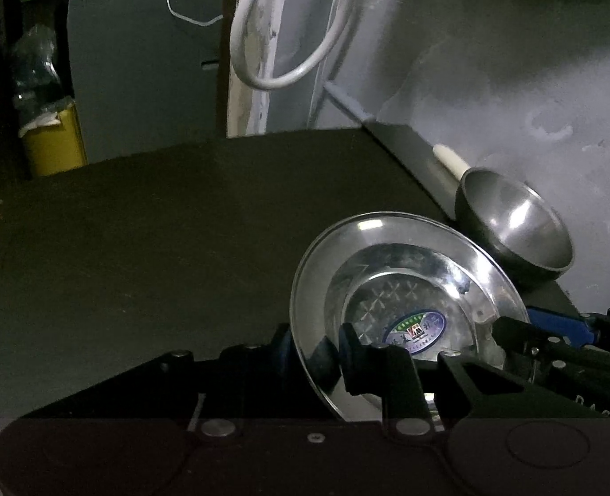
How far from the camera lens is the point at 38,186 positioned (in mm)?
232

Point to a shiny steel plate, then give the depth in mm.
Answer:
(406, 257), 199 mm

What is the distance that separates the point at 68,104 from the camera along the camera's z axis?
38.69 inches

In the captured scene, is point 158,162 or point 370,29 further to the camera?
point 370,29

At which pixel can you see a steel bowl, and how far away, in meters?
(516, 221), 0.266 meters

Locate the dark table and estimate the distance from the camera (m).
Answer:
(179, 221), 0.235 m

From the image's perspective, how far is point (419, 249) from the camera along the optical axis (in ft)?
0.66

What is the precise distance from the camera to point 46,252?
19.3 cm

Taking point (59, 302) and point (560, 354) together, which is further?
point (59, 302)

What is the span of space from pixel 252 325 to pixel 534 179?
0.29 metres

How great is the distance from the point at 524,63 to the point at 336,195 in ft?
0.77

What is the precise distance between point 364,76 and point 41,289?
1.577 ft

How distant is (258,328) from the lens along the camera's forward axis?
0.624 feet

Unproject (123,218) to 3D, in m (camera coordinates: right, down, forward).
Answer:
(-0.139, -0.022, 0.228)

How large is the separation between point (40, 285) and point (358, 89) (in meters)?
0.48

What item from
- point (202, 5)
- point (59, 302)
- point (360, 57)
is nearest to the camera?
point (59, 302)

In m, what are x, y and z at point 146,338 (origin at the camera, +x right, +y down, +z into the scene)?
(-0.092, 0.052, 0.172)

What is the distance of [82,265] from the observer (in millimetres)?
193

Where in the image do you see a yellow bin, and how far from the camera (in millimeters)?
[53, 140], 1018 millimeters

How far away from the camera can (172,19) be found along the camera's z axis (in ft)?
2.10

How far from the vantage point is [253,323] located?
193 millimetres
